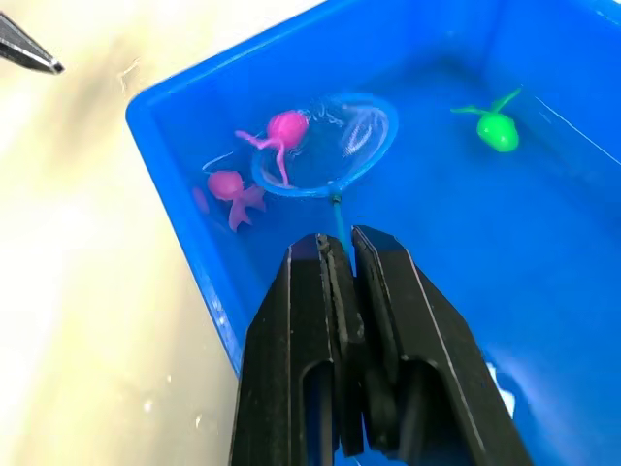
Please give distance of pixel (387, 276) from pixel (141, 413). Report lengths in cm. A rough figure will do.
Roughly 19 cm.
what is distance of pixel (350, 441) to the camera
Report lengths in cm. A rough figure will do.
Maybe 6 cm.
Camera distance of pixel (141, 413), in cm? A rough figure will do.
Estimated at 20 cm.
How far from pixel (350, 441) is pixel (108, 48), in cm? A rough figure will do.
About 43 cm.
